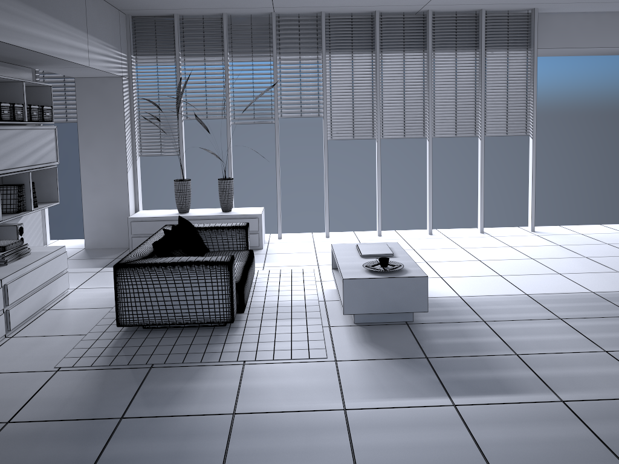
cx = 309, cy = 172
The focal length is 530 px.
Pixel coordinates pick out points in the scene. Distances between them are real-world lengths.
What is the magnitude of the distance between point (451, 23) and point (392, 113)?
1.46 meters

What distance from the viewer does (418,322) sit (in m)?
4.16

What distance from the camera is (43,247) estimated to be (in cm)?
506

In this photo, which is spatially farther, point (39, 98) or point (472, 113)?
point (472, 113)

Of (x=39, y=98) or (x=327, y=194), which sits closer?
(x=39, y=98)

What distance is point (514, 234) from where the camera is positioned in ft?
24.0

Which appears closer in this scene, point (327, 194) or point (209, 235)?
point (209, 235)

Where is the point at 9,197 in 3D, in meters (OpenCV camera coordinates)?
(-2.75, 0.23, 4.89)

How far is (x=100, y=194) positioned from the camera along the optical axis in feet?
22.8

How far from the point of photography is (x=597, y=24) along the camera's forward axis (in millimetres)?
7536

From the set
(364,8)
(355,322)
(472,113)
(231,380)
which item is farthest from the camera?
(472,113)

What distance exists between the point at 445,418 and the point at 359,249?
214 cm

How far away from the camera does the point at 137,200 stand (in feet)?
23.7

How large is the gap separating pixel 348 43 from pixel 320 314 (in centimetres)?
414

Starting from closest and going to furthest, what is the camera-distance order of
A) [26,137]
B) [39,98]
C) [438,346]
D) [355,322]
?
[438,346], [355,322], [26,137], [39,98]

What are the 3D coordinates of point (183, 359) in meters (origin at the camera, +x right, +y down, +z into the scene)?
(-0.84, 1.25, 3.57)

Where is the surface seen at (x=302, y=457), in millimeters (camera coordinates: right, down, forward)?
(-33, 1335, 2500)

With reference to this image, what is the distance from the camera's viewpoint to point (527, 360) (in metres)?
3.45

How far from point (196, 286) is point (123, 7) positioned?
4.17 meters

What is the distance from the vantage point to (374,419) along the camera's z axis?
9.19 feet

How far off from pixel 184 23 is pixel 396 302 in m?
4.91

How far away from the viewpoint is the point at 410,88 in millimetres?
7320

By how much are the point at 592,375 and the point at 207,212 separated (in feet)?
15.8
